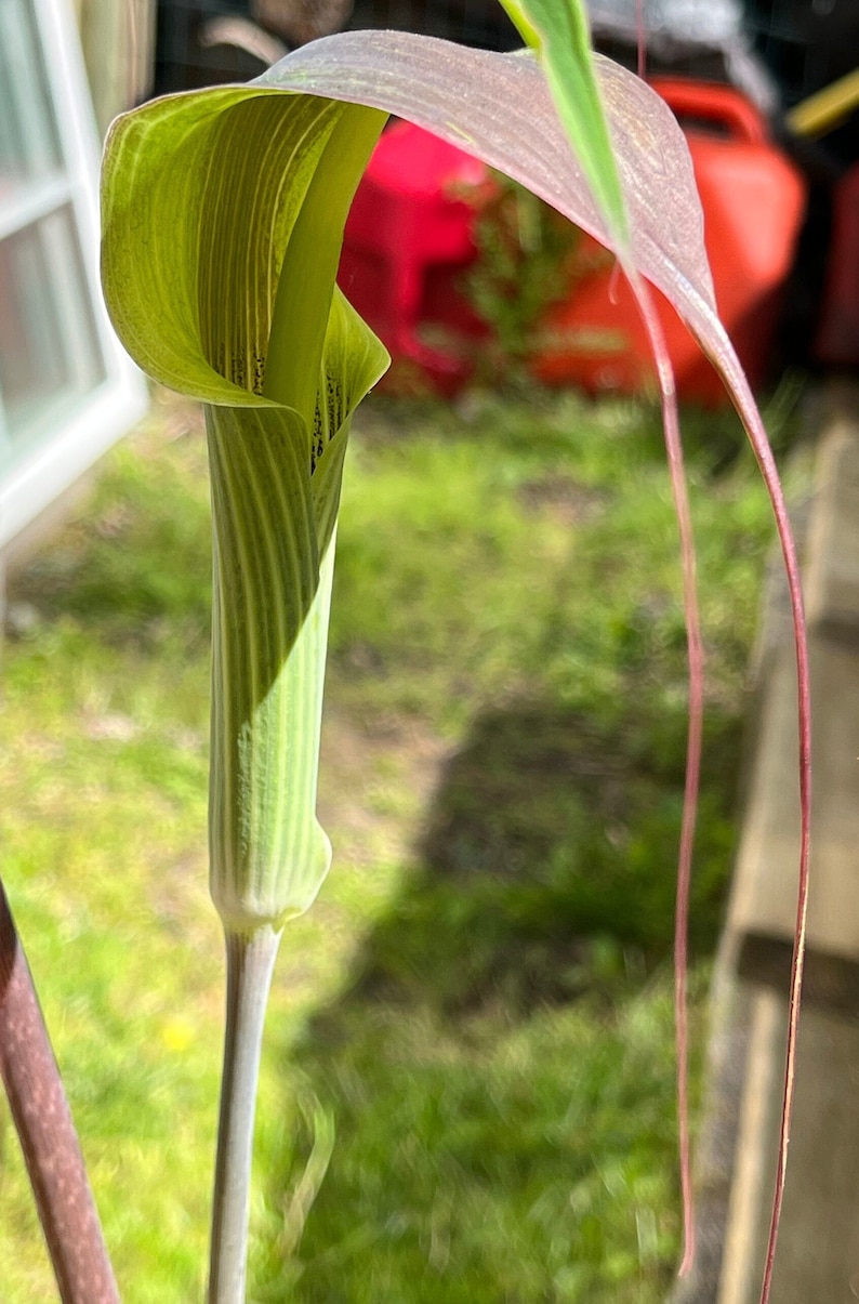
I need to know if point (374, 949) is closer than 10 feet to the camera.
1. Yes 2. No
1
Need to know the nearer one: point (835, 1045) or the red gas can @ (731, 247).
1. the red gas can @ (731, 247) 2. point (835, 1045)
2
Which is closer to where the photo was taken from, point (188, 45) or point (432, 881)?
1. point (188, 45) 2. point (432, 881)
2
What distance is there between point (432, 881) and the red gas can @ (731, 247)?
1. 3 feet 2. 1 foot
1
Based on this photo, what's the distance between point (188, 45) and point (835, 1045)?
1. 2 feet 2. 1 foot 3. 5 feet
3
